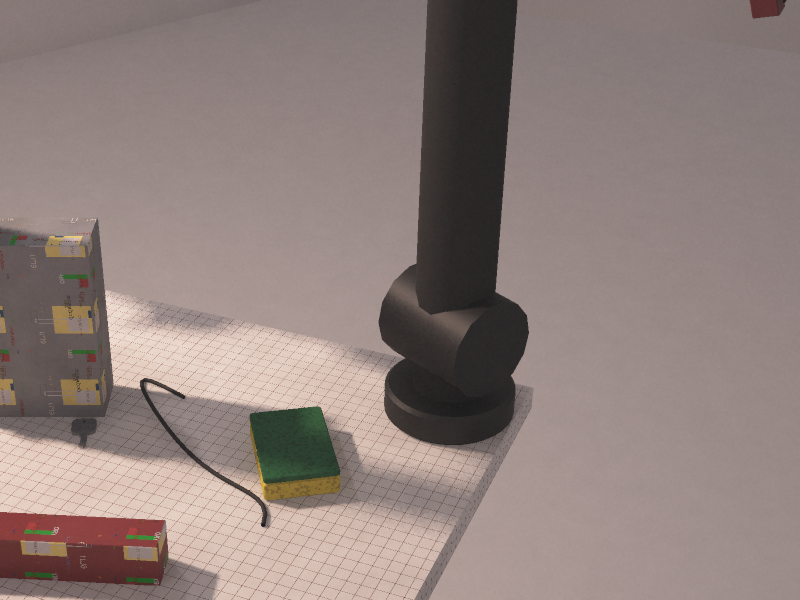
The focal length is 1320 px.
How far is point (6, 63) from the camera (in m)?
4.919
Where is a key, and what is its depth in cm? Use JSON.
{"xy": [83, 429], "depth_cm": 135.4}
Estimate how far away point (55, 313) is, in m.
1.316
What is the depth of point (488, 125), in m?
1.215
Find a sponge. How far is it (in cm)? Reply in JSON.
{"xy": [294, 453], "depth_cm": 128.9}
